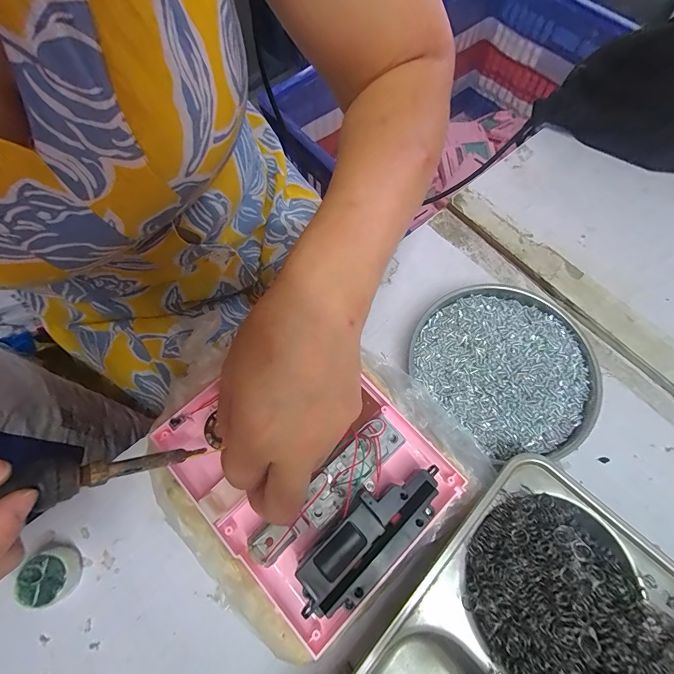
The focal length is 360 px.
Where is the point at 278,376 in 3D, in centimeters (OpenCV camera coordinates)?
(-2.8, 1.9, 17.3)

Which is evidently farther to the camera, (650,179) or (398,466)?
(650,179)

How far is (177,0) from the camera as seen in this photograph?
17.5cm

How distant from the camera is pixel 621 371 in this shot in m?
0.284

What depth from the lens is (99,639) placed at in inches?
9.12

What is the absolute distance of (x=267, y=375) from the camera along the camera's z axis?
17.3 centimetres

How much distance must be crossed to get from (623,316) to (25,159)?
412 mm

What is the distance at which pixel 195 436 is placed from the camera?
9.77 inches

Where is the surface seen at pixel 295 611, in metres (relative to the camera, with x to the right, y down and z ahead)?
(-0.024, 0.160, 0.207)

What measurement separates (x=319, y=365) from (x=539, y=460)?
0.513ft

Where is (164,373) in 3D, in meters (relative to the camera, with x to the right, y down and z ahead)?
(-0.178, 0.038, 0.367)

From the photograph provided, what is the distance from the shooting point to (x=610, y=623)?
0.183 meters

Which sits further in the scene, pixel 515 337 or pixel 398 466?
pixel 515 337

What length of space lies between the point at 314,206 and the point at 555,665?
451 millimetres

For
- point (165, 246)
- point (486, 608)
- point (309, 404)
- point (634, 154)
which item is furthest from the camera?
point (634, 154)

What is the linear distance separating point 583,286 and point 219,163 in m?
0.309

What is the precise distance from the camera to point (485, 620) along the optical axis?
0.651 ft

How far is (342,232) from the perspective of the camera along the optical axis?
198 mm

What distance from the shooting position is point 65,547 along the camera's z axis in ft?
0.806

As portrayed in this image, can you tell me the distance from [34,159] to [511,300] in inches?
12.70

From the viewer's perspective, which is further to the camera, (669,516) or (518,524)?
(669,516)

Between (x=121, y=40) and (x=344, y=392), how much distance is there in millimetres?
201

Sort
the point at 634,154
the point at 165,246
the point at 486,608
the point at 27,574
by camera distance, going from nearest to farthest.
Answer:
1. the point at 486,608
2. the point at 27,574
3. the point at 165,246
4. the point at 634,154
